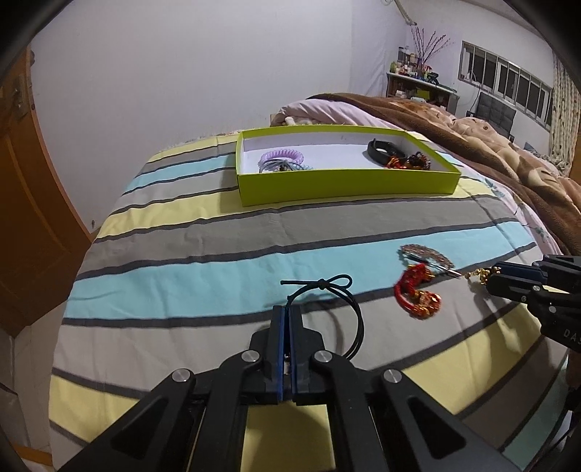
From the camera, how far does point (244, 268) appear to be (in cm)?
16.2

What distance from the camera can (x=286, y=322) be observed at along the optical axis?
0.107 meters

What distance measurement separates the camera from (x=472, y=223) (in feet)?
0.650

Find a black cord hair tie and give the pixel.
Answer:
(354, 309)

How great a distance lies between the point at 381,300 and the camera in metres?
0.142

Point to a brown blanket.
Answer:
[472,145]

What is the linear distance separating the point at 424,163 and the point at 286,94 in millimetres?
1355

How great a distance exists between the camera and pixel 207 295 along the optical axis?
0.146 meters

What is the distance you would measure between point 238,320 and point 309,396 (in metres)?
0.079

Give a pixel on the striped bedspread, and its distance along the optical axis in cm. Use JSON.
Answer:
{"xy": [217, 232], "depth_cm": 18.9}

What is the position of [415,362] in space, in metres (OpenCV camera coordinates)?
(0.080, 0.068, 0.110)

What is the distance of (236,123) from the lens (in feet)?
3.748

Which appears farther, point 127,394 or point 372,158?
point 372,158

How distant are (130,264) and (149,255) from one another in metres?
0.022

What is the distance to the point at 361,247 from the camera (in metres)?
0.174

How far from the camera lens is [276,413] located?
0.097m

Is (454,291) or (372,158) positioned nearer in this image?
(454,291)

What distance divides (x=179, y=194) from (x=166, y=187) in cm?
3.4

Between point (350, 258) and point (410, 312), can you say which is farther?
point (350, 258)

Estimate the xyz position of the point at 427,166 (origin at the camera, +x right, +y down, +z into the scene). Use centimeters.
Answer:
(18.4, -11.6, 23.7)
